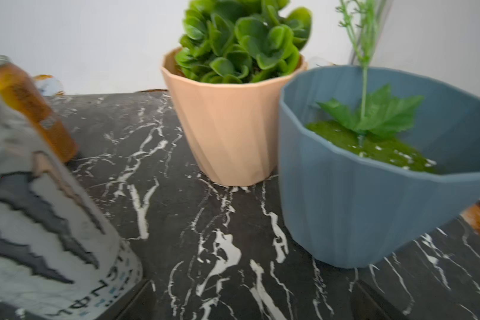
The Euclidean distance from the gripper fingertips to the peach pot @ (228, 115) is 11.9 centimeters.
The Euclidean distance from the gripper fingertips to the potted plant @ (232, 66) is 14.8 centimeters.
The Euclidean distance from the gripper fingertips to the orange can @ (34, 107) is 30.5 centimeters.
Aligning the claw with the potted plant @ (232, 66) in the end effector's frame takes 1.8 centimeters left and 9.0 centimeters up.
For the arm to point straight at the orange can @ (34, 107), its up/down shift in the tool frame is 5.2 centimeters up.
